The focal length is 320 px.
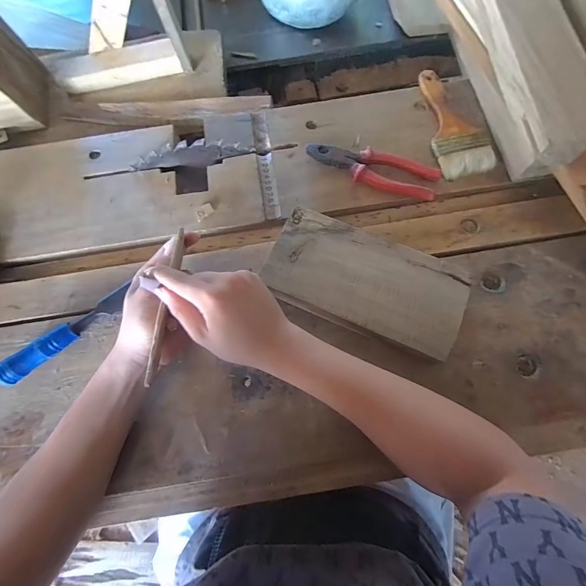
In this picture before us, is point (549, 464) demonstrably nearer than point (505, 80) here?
No

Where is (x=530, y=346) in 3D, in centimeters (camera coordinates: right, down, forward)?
(26.7, 6.0, 36.0)

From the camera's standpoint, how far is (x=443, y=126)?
1.481 ft

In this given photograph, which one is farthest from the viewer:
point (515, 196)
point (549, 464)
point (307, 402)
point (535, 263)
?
point (549, 464)

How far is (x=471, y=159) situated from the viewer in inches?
16.83

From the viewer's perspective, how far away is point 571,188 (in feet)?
1.192

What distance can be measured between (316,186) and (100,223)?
30.3cm

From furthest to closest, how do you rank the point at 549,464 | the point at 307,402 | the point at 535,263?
the point at 549,464
the point at 535,263
the point at 307,402

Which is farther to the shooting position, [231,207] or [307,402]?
[231,207]

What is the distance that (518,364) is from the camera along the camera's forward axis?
0.357 metres

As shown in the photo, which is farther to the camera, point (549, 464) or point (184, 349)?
point (549, 464)

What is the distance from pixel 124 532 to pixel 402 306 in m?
1.339

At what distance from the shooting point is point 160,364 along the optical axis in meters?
0.334

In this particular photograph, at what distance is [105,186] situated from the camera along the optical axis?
46.1cm

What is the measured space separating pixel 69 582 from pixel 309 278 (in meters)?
1.489

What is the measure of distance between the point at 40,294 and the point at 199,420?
0.266m

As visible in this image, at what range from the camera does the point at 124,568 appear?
110.5 cm

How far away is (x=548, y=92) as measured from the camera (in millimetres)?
336

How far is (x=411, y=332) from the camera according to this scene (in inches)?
13.11

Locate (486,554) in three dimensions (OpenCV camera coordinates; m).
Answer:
(0.138, 0.186, 0.228)

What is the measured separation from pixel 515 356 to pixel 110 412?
0.430m

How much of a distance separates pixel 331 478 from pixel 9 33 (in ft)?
2.571

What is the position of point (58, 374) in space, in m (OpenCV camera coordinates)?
(-0.275, 0.095, 0.376)
